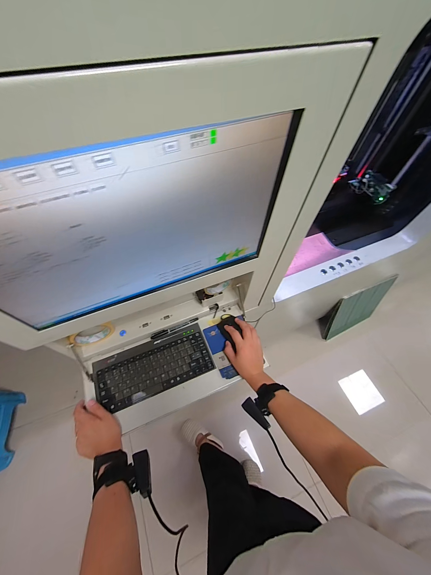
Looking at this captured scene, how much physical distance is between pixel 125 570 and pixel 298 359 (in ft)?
5.005

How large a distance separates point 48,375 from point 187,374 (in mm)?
1654

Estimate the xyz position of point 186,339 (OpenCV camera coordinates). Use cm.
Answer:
(-8.2, 14.7, 62.0)

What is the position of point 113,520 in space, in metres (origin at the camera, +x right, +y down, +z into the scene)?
(-0.155, 0.355, 0.336)

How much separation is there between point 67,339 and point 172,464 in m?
1.002

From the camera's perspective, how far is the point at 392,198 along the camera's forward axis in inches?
38.25

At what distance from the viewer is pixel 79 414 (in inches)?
19.27

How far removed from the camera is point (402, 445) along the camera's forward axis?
1.397 meters

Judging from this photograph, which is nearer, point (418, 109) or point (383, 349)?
point (418, 109)

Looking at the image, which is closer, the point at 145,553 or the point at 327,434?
the point at 327,434

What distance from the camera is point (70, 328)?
451 millimetres

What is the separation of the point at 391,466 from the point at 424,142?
1860 mm

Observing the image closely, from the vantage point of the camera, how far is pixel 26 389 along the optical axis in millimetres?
1537

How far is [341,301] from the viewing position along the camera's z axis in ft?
4.069

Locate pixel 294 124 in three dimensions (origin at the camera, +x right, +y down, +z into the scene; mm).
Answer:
(90, -184, 250)

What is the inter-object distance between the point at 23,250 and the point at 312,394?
69.69 inches

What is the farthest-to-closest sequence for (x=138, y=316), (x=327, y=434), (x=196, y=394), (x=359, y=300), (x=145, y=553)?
(x=359, y=300), (x=145, y=553), (x=138, y=316), (x=196, y=394), (x=327, y=434)

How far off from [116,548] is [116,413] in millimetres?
238

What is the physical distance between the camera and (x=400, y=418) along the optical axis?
1394mm

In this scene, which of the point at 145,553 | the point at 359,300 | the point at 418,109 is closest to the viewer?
the point at 418,109

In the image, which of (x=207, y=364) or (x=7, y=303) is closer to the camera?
(x=7, y=303)

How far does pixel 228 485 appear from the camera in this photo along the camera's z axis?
0.713 metres

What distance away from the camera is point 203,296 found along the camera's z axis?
2.021ft
